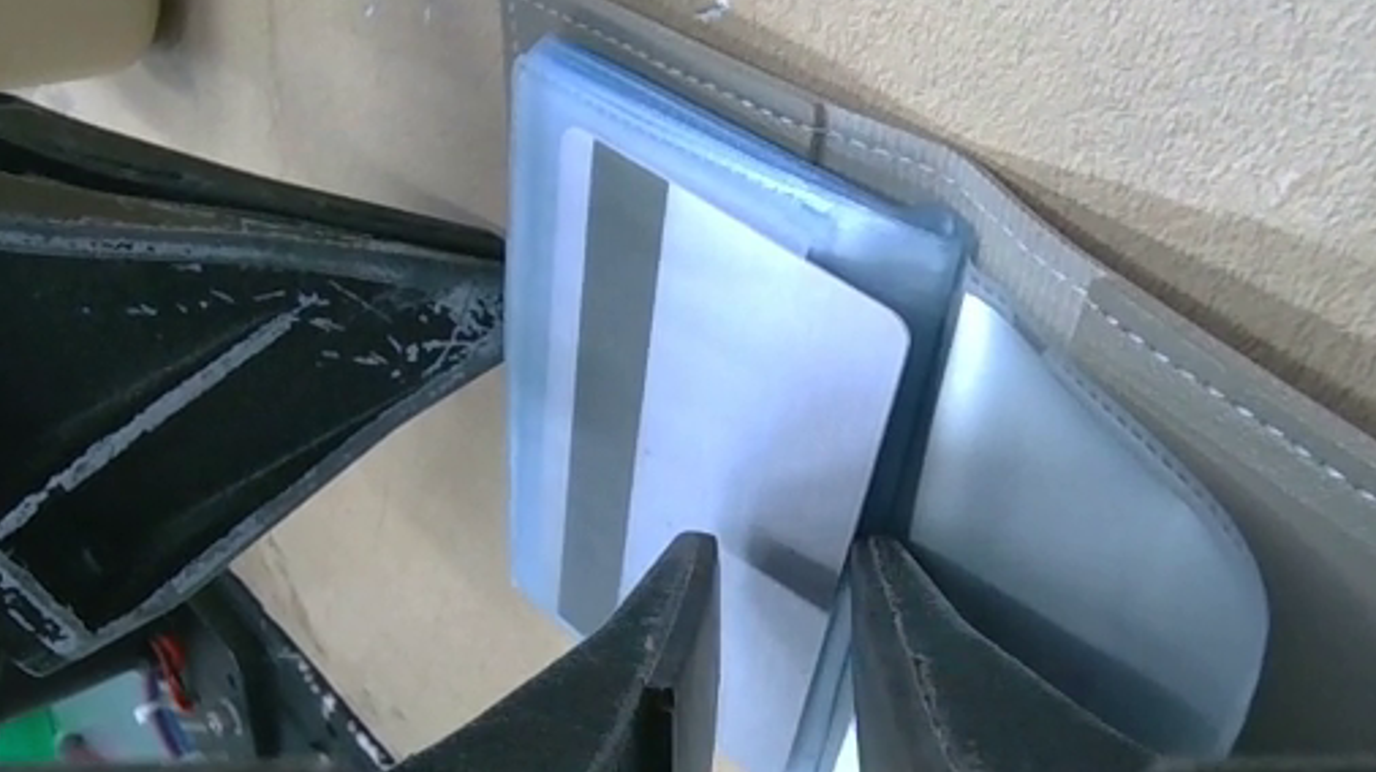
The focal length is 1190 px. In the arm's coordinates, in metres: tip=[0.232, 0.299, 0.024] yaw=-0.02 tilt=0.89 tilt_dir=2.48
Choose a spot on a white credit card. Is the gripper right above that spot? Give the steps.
White credit card: at (708, 360)
Going straight down, the gripper lands at: (781, 553)
Error right in the picture ≈ -0.009 m
Error up in the picture ≈ 0.024 m
Picture right, in the arm's axes = (cos(yaw), sin(yaw)) = (cos(-0.02), sin(-0.02)) = (1.000, -0.020)
Picture up, in the arm's axes = (-sin(yaw), cos(yaw)) = (0.020, 1.000)
Move = error right × picture right + error up × picture up = -0.009 × (1.000, -0.020) + 0.024 × (0.020, 1.000) = (-0.009, 0.024) m
New position = tip + move = (0.232, 0.299) + (-0.009, 0.024) = (0.223, 0.323) m
Length of the move = √((-0.009)² + 0.024²) = 0.026 m
Lined up (within 0.02 m)? 0.026 ≥ 0.02, so no
